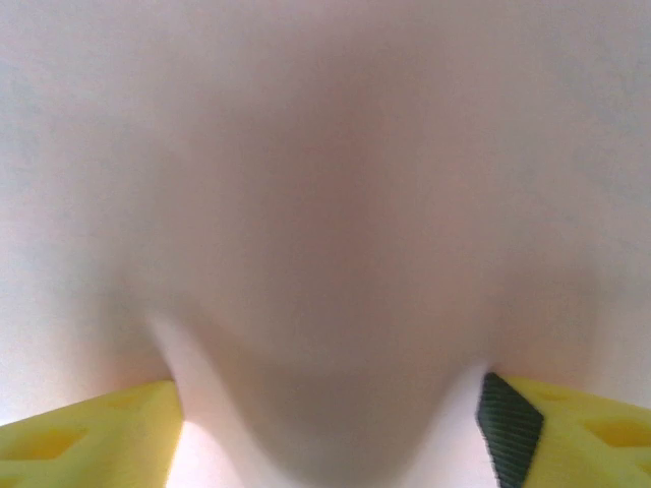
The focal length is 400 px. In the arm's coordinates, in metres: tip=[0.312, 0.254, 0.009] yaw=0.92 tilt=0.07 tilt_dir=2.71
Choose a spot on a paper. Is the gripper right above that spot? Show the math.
Paper: at (326, 204)
Where the gripper would land: (333, 394)
Error right in the picture ~ -0.001 m
Error up in the picture ~ 0.047 m
Picture right, in the arm's axes = (cos(yaw), sin(yaw)) = (cos(0.92), sin(0.92)) = (0.606, 0.796)
Picture up, in the arm's axes = (-sin(yaw), cos(yaw)) = (-0.796, 0.606)
Move = error right * picture right + error up * picture up = -0.001 * (0.606, 0.796) + 0.047 * (-0.796, 0.606) = (-0.038, 0.028) m
Goal = tip + move = (0.312, 0.254) + (-0.038, 0.028) = (0.274, 0.282) m
Distance to move = sqrt((-0.038)**2 + 0.028**2) = 0.047 m
Lined up (within 0.02 m)? 0.047 >= 0.02, so no
